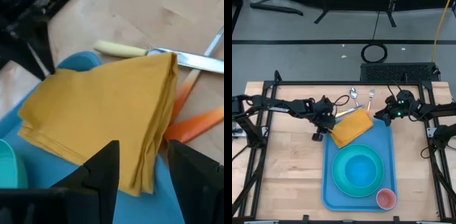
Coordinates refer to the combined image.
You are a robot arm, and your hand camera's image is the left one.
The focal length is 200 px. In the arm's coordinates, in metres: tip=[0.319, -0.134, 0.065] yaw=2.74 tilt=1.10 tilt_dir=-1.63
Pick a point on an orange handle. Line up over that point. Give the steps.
Orange handle: pixel (222, 115)
Where the gripper would land: (185, 182)
Error right in the image ≈ 0.041 m
Error up in the image ≈ 0.047 m
Image right, in the arm's axes = (cos(yaw), sin(yaw)) = (cos(2.74), sin(2.74)) = (-0.920, 0.391)
Image up, in the arm's axes = (-sin(yaw), cos(yaw)) = (-0.391, -0.920)
Move = error right × image right + error up × image up = 0.041 × (-0.920, 0.391) + 0.047 × (-0.391, -0.920) = (-0.056, -0.027) m
Goal = tip + move = (0.319, -0.134) + (-0.056, -0.027) = (0.263, -0.161) m
Length of the move = √((-0.056)² + (-0.027)²) = 0.062 m
Lined up before the move (within 0.02 m)? 0.062 ≥ 0.02, so no
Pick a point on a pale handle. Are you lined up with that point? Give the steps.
Pale handle: pixel (117, 48)
Where the gripper would land: (185, 182)
Error right in the image ≈ -0.055 m
Error up in the image ≈ 0.188 m
Image right, in the arm's axes = (cos(yaw), sin(yaw)) = (cos(2.74), sin(2.74)) = (-0.920, 0.391)
Image up, in the arm's axes = (-sin(yaw), cos(yaw)) = (-0.391, -0.920)
Move = error right × image right + error up × image up = -0.055 × (-0.920, 0.391) + 0.188 × (-0.391, -0.920) = (-0.023, -0.194) m
Goal = tip + move = (0.319, -0.134) + (-0.023, -0.194) = (0.296, -0.328) m
Length of the move = √((-0.023)² + (-0.194)²) = 0.195 m
Lined up (within 0.02 m)? 0.195 ≥ 0.02, so no
